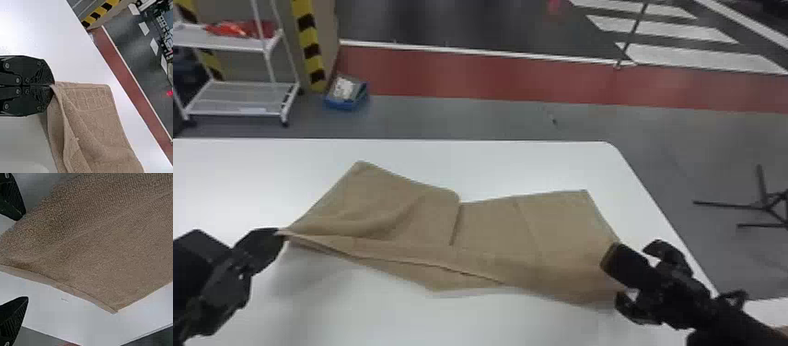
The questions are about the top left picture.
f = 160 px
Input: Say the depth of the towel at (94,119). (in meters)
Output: 0.372 meters
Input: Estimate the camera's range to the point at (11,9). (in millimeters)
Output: 338 millimeters
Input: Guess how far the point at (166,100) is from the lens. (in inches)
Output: 169.7 inches
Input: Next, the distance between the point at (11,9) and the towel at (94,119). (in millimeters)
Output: 293 millimeters
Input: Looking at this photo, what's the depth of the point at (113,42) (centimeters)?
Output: 306.4 centimeters
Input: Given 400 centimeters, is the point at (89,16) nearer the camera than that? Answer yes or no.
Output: yes
